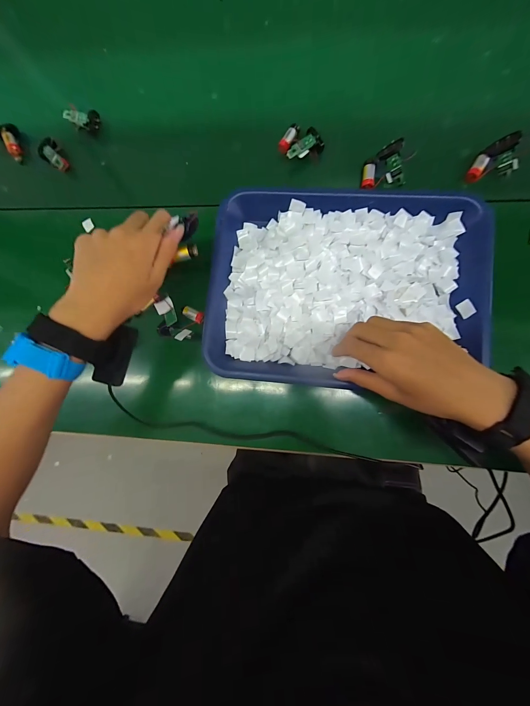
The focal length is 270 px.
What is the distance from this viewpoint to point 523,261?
1.368 ft

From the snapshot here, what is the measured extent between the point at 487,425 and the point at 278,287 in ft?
0.853

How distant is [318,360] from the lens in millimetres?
349

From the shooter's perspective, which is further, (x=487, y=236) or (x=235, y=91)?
(x=235, y=91)

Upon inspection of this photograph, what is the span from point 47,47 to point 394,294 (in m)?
0.817

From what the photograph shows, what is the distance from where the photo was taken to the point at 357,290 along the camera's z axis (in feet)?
1.138

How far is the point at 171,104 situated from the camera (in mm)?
448

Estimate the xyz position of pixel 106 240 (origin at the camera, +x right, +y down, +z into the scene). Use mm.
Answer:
(-152, -108, 259)

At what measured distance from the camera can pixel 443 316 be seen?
1.095ft

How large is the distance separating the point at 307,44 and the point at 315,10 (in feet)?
0.123

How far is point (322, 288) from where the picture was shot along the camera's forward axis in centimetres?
35.3

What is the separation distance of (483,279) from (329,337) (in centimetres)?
19.1

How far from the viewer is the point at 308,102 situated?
465 millimetres

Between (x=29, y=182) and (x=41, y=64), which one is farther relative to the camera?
(x=41, y=64)

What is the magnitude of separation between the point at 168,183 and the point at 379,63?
1.277 ft

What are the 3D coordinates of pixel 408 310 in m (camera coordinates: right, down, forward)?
(0.180, -0.053, 0.339)

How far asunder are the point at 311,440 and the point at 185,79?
59.8 cm

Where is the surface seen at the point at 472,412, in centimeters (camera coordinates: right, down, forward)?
(17.1, 4.9, 22.2)

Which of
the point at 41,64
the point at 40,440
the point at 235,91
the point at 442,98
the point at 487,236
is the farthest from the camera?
the point at 41,64

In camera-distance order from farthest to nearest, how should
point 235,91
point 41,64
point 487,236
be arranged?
point 41,64, point 235,91, point 487,236

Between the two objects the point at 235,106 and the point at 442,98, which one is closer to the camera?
the point at 442,98

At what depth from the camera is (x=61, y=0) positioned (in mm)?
480

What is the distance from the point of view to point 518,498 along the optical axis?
0.472 metres
